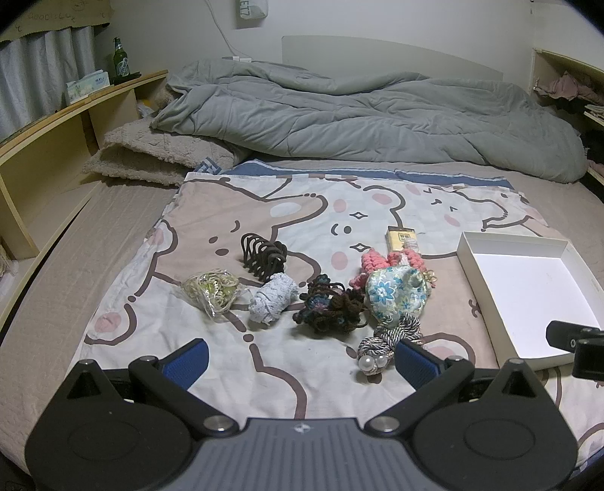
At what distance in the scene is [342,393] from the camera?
0.306m

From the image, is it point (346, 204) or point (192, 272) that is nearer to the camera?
point (192, 272)

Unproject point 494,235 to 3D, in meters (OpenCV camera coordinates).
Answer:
(0.369, -0.077, 0.446)

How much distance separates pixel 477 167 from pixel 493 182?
4.69 inches

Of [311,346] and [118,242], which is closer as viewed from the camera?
[311,346]

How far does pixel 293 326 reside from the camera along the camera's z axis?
38.2 centimetres

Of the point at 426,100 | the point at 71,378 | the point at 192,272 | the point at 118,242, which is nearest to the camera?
the point at 71,378

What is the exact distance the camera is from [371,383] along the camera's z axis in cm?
31.5

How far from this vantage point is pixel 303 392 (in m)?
0.308

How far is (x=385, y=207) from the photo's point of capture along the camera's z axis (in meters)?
0.583

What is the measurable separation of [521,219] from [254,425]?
77.6 centimetres

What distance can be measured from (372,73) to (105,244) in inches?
49.11

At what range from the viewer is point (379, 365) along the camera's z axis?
0.312 meters

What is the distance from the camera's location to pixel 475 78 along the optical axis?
0.960m

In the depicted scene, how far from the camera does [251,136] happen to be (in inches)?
28.53

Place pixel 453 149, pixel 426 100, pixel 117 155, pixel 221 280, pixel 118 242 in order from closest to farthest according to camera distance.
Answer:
pixel 221 280 < pixel 118 242 < pixel 117 155 < pixel 453 149 < pixel 426 100

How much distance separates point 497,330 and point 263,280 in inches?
14.20

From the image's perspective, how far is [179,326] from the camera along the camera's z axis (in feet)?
1.237

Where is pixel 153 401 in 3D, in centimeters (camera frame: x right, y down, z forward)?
(-4.6, 3.8, 7.2)

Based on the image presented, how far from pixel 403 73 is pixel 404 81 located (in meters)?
0.037

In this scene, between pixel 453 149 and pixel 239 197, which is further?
pixel 453 149

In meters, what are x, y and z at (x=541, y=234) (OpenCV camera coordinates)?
(0.593, -0.103, 0.505)

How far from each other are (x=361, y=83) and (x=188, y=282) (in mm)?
1042
